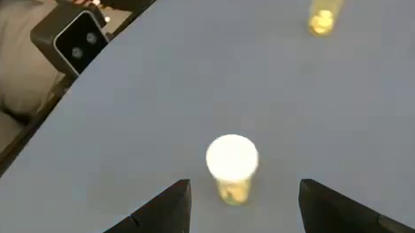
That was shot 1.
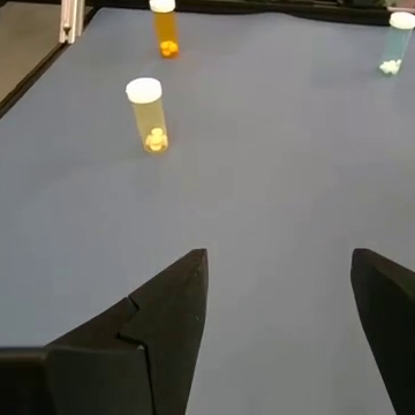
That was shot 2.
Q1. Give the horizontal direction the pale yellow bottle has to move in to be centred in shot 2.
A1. right

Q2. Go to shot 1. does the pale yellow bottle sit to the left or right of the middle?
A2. right

